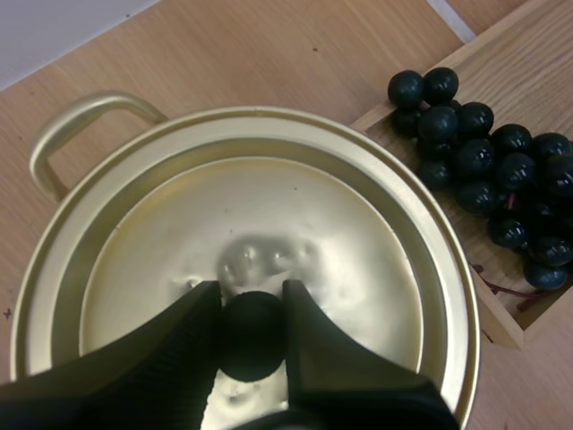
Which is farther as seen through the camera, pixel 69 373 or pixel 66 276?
pixel 66 276

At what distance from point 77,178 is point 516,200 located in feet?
0.835

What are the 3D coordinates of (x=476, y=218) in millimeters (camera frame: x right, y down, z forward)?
(116, 3, 219)

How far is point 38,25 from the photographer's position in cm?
22.0

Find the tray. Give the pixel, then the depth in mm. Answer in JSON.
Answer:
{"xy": [528, 63], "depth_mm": 241}

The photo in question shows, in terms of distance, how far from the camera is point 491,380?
0.695ft

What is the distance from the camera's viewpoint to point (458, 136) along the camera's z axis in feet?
0.630

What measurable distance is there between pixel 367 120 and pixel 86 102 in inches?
5.71

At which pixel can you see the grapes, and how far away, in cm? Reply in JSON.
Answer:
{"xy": [488, 171], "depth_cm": 18.4}

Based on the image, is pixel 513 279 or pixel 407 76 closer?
pixel 407 76

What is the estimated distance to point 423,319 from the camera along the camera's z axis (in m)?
0.143

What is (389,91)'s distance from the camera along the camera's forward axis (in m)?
0.199

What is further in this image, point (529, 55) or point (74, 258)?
point (529, 55)

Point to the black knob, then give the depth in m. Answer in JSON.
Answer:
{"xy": [252, 339], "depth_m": 0.116}

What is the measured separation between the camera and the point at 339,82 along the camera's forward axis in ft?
0.770

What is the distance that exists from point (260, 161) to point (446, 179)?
0.359ft

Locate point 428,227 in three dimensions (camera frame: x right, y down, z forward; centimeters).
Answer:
(5.5, 0.5, 14.1)

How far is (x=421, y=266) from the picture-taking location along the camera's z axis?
14.3cm

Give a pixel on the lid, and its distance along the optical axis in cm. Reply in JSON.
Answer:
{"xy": [269, 198], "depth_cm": 14.4}

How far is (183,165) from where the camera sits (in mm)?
141

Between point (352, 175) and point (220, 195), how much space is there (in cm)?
5.5

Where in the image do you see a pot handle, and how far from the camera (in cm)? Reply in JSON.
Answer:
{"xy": [76, 125], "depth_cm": 12.4}
